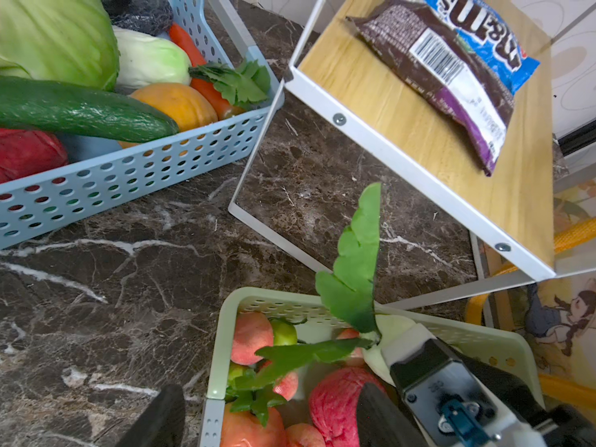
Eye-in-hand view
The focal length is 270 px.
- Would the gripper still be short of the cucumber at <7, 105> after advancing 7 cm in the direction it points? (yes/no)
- Yes.
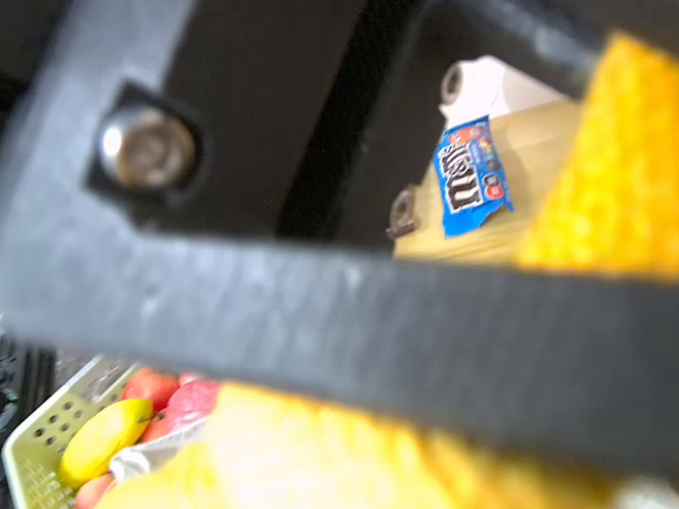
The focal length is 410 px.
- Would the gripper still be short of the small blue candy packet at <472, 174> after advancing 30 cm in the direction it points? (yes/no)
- No.
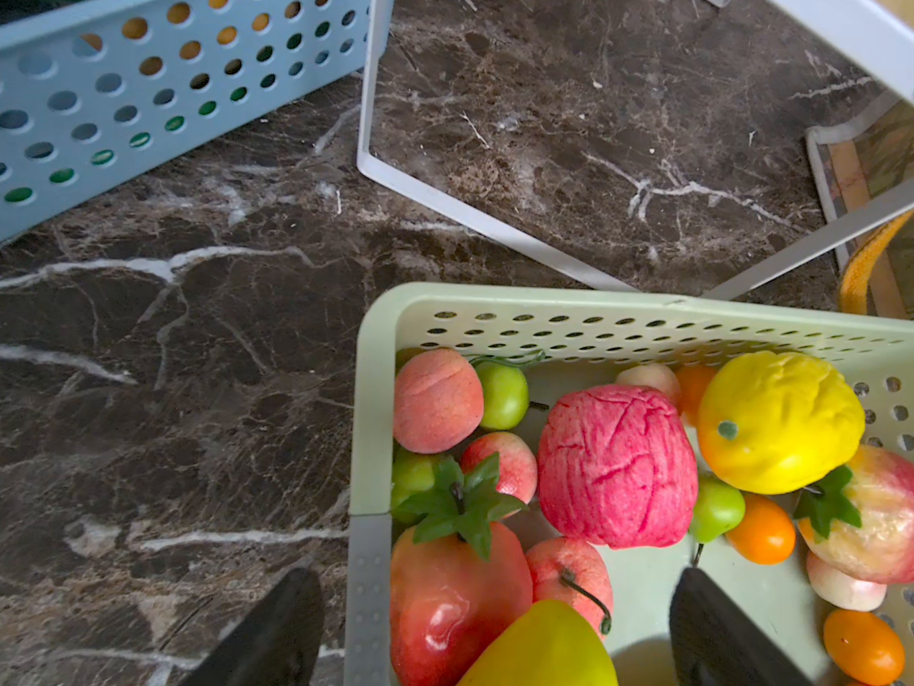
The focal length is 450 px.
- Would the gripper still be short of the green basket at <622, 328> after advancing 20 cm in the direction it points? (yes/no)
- No.
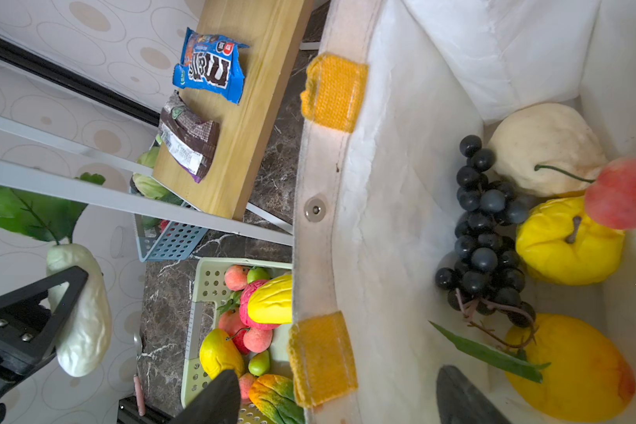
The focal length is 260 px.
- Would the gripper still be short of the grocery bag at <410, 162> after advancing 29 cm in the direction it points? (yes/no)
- No.
